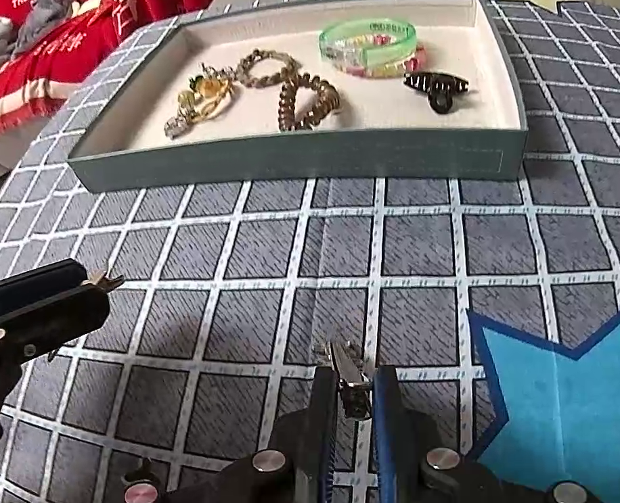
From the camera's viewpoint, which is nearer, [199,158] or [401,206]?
[401,206]

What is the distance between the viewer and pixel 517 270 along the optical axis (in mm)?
173

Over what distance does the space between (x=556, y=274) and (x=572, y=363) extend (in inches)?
1.74

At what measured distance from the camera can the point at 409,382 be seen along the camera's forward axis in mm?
156

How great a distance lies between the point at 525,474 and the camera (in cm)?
12.3

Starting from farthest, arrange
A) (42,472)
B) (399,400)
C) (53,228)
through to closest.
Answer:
(53,228) > (42,472) > (399,400)

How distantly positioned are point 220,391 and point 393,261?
9.8cm

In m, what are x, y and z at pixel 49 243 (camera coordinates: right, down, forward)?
(-0.192, -0.009, 0.262)

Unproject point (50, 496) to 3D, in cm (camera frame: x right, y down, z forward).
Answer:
(-13.5, 11.9, 15.2)

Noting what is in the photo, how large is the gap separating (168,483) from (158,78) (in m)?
0.33

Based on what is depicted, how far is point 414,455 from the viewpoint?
0.08 metres

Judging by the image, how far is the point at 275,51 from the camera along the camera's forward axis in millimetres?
343

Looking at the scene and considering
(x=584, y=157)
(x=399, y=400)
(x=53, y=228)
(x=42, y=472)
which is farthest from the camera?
(x=53, y=228)

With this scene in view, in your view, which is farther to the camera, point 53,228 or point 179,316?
point 53,228

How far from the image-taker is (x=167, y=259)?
223mm

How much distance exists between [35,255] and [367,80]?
0.896 feet

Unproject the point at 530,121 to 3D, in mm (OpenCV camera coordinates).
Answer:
(139, -86, 231)

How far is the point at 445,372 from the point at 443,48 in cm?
26.4

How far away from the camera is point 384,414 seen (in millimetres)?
94

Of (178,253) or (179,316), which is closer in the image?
(179,316)

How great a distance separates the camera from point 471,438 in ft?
0.45

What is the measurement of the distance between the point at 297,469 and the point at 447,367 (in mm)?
99

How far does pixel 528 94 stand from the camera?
0.25 m
